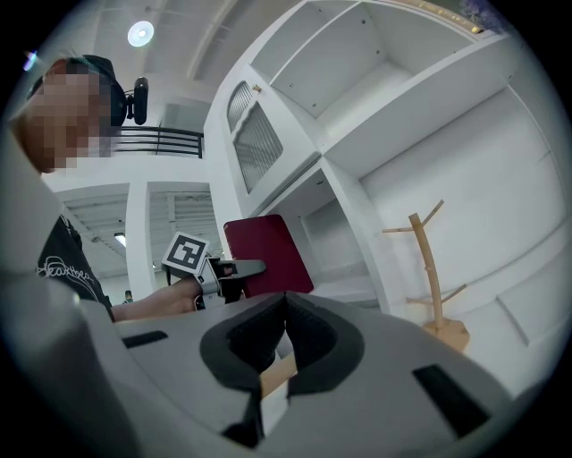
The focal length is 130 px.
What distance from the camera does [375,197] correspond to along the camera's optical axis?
1.159 ft

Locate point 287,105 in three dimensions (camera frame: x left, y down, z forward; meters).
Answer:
(-0.002, -0.285, 0.252)

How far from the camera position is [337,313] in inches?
2.72

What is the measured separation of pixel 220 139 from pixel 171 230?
7.204ft

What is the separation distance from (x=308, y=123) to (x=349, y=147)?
14.3cm

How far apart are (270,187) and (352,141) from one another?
0.631 ft

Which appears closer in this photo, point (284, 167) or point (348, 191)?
point (348, 191)

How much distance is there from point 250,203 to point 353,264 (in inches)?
14.89

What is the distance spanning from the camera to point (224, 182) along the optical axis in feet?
3.737

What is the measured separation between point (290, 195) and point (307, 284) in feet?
0.706

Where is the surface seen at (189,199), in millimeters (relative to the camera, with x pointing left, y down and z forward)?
(1612, -451, 1939)

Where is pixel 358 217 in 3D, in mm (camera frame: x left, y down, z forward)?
(-115, -15, 200)

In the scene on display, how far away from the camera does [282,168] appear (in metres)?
0.268

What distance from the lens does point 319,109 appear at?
409 mm

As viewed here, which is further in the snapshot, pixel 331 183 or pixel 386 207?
pixel 386 207

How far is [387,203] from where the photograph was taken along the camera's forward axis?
1.091 feet

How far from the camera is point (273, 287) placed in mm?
273

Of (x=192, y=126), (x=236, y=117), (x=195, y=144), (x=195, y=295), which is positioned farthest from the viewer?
(x=192, y=126)

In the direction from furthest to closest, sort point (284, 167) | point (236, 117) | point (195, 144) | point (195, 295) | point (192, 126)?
1. point (192, 126)
2. point (195, 144)
3. point (236, 117)
4. point (284, 167)
5. point (195, 295)

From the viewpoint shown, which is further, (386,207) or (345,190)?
(386,207)

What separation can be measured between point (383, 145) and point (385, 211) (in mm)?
185

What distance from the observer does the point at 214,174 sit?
136.4 centimetres

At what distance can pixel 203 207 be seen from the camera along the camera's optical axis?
7.463 ft
